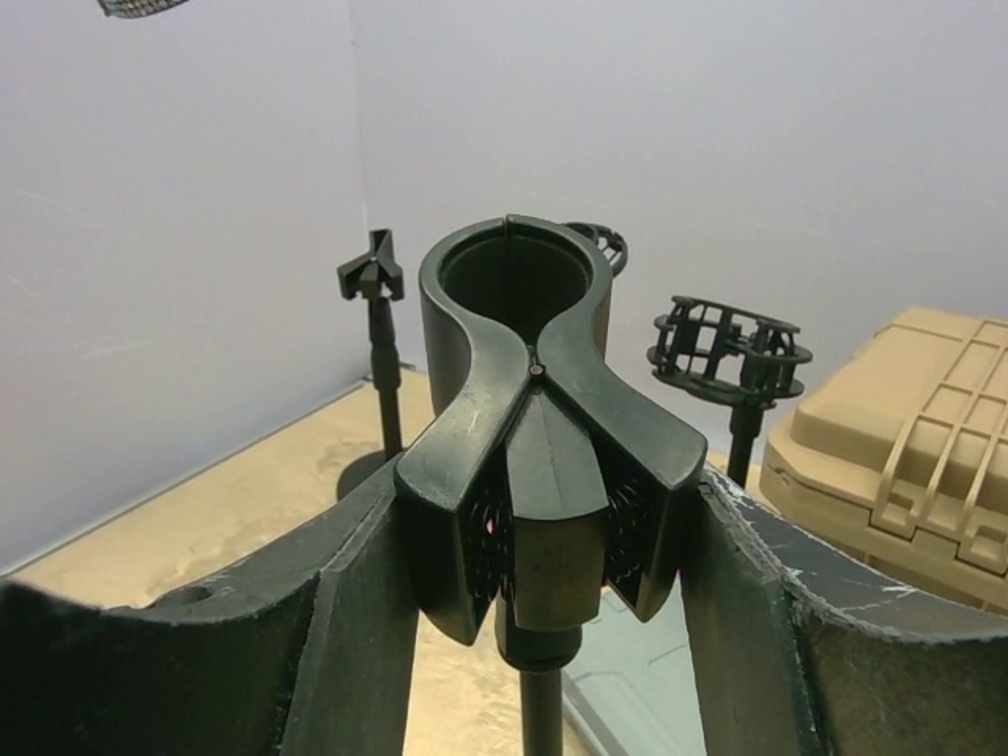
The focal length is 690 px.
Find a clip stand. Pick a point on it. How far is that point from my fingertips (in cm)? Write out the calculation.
Where the fingertips would meet: at (548, 508), depth ≈ 14.8 cm
Clip stand: at (671, 366), depth ≈ 46.7 cm
Forward = object depth − fingertip depth = 46.7 − 14.8 = 31.9 cm
Right of the fingertips ≈ 8.0 cm
Down from the fingertips ≈ -4.1 cm
Distance = √(forward² + right² + down²) = √(31.9² + 8.0² + (-4.1)²) = 33.1 cm
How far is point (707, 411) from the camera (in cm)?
73.7
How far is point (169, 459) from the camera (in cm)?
69.9
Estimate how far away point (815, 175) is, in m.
0.606
